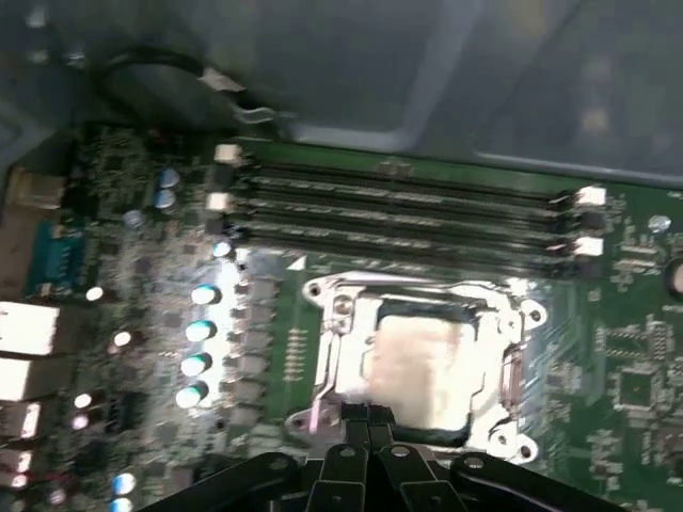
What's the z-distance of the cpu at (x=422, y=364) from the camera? About 17.1 centimeters
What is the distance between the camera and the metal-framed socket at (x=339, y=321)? About 17.6 centimeters
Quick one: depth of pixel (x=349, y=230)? About 18.3 centimeters
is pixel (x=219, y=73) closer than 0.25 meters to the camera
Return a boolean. True
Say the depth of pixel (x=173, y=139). About 18.9 centimeters
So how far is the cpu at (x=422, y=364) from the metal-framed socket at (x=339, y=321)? About 3.8 centimeters
